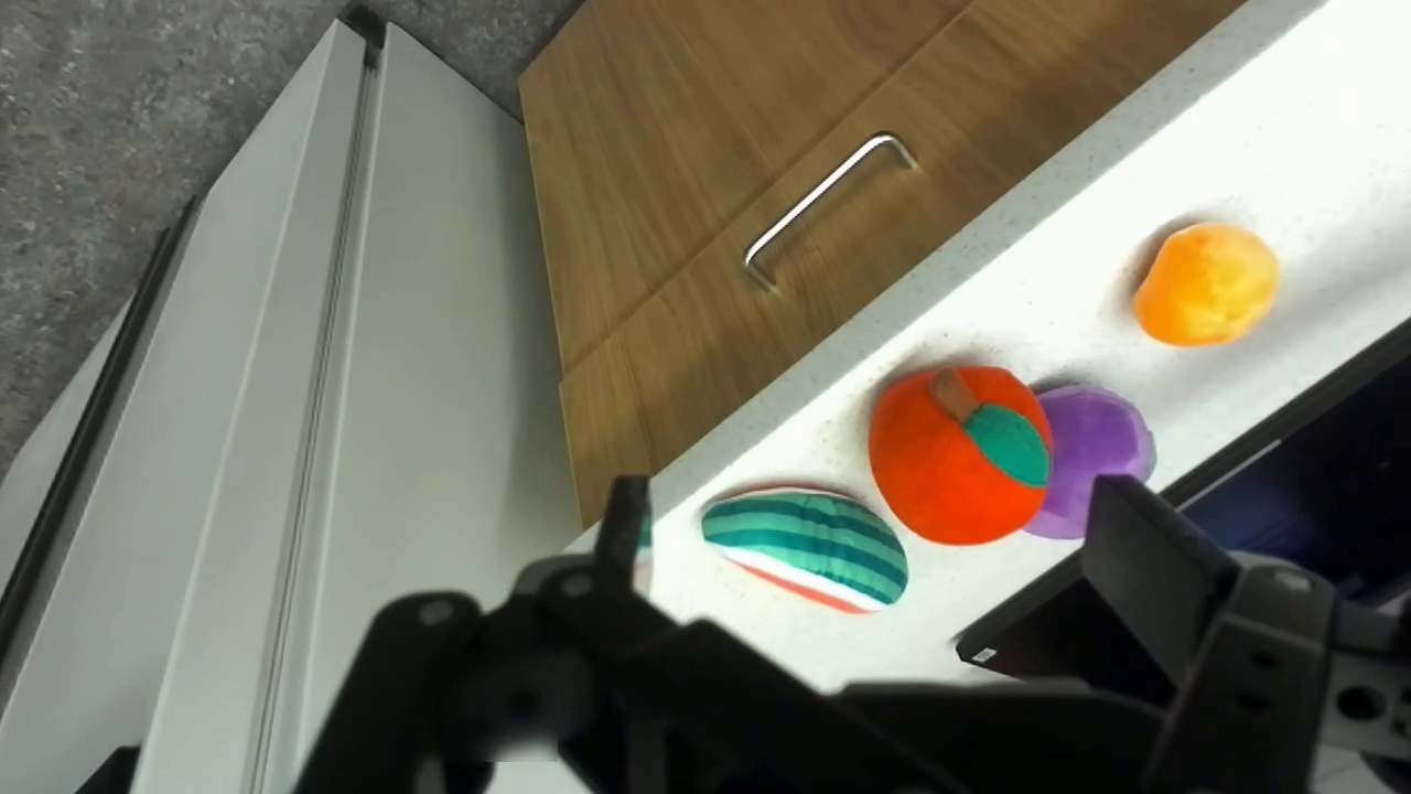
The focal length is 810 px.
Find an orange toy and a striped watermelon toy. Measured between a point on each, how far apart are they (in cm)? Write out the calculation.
Orange toy: at (1208, 285), depth ≈ 33.3 cm
Striped watermelon toy: at (805, 539), depth ≈ 38.4 cm
Gap in the image plane ≈ 19.6 cm
Depth gap = 38.4 - 33.3 = 5.1 cm
Total distance = √(gap in the image plane² + depth gap²) = √(19.6² + 5.1²) = 20.3 cm
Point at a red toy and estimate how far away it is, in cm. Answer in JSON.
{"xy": [938, 462], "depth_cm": 34.2}
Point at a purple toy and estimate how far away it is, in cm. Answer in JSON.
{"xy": [1096, 452], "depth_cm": 37.0}
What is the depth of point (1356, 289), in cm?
40.7
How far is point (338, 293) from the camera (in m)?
0.594
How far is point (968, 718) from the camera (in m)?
0.091
